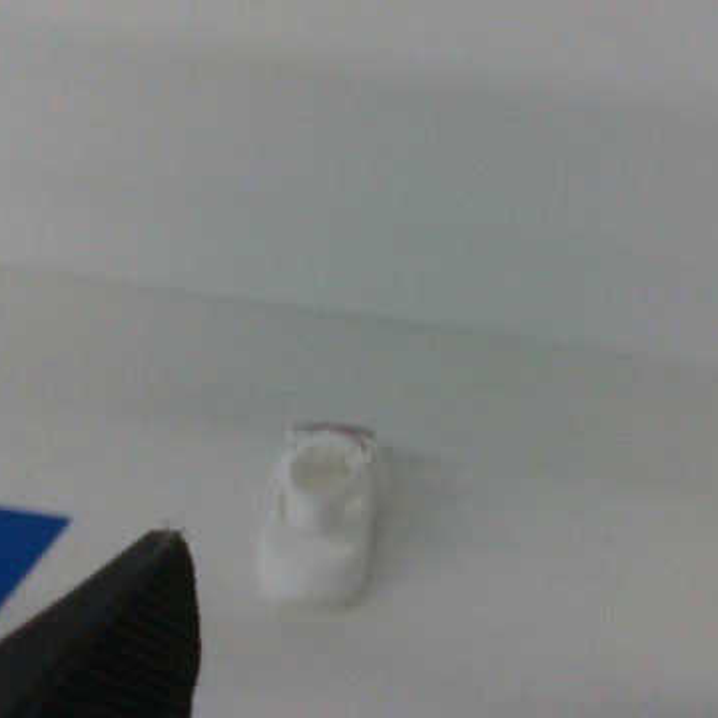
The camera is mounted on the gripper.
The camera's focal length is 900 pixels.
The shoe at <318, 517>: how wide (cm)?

4.6 centimeters.

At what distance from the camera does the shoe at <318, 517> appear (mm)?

373 millimeters.

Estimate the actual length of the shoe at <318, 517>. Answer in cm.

8.2 centimeters.

